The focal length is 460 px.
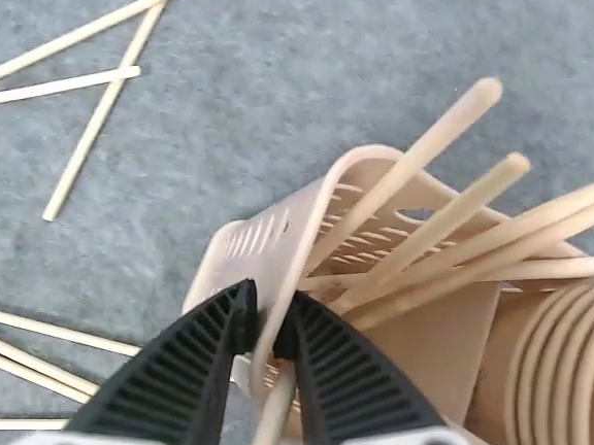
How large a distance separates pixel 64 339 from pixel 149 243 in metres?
0.070

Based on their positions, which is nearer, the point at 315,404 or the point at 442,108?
the point at 315,404

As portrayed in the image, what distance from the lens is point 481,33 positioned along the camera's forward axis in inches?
11.99

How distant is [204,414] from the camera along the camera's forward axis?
3.45 inches

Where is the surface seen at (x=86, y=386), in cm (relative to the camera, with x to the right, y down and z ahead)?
(-11.9, 9.3, 26.5)

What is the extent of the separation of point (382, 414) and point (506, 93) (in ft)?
0.912

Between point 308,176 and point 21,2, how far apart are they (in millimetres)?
194

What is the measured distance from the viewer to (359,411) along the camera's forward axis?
0.088 meters

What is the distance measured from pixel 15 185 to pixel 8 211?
0.015 meters

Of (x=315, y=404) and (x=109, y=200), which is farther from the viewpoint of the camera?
(x=109, y=200)

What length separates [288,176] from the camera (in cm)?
28.4

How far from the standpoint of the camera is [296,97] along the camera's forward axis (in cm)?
28.7

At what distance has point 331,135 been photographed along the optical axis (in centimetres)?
28.9

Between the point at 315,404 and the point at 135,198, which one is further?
the point at 135,198

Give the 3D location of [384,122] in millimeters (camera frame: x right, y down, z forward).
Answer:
(55, -64, 293)

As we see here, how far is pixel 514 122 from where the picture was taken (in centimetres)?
30.6

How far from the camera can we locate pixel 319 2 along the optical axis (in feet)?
0.955

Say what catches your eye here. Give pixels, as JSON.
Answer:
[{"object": "basket", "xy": [241, 254]}, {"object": "chopstick", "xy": [269, 429]}]
